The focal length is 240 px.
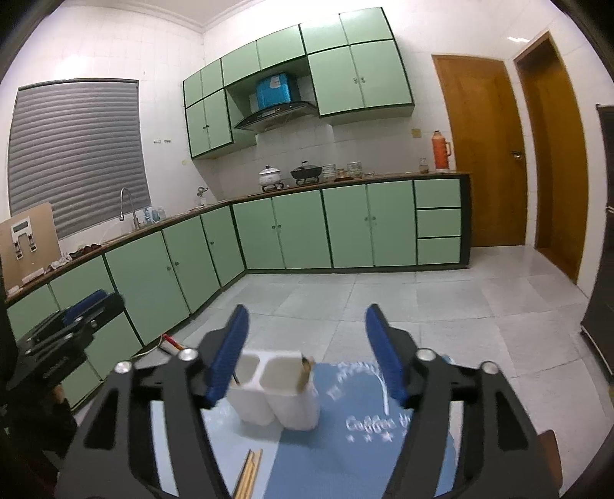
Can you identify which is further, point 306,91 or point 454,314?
point 306,91

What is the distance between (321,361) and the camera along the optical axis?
3.611ft

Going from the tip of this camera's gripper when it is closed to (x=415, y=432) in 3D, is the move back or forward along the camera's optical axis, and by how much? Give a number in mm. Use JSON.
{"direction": "back", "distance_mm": 82}

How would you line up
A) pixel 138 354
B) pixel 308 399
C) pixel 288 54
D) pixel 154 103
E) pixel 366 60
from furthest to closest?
pixel 154 103
pixel 288 54
pixel 366 60
pixel 138 354
pixel 308 399

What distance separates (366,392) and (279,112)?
6.847ft

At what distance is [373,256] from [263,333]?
3.498 ft

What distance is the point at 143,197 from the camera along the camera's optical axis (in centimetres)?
176.7

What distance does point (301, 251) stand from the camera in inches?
83.14

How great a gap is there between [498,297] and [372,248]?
1.078 m

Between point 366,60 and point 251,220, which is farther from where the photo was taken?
point 251,220

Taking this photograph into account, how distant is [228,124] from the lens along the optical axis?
200.4 centimetres

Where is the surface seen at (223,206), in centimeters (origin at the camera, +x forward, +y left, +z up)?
(211.5, 80.1, 42.6)

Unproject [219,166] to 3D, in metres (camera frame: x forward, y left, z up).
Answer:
(2.699, 1.114, 1.077)

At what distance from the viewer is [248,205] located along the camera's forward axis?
2132mm

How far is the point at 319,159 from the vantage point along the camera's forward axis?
2.274 meters

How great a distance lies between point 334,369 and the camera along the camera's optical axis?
42.0 cm

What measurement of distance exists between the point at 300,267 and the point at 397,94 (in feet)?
5.694

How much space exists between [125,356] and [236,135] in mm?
2166

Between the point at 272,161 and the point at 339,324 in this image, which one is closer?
the point at 339,324

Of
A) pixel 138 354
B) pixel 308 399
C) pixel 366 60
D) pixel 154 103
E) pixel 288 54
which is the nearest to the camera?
pixel 308 399

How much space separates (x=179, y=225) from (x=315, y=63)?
1.744m

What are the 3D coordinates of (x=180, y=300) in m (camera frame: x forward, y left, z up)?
(1.549, 0.953, -0.368)

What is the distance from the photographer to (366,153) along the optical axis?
209.7 centimetres

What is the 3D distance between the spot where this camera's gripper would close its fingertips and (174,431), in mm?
97

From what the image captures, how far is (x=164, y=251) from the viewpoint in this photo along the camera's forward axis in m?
1.448

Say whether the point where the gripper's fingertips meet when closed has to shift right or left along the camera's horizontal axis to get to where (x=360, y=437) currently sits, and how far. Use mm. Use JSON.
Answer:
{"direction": "right", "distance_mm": 79}

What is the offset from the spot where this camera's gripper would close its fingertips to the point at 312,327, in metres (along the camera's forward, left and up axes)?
(1.250, -0.031, -0.430)
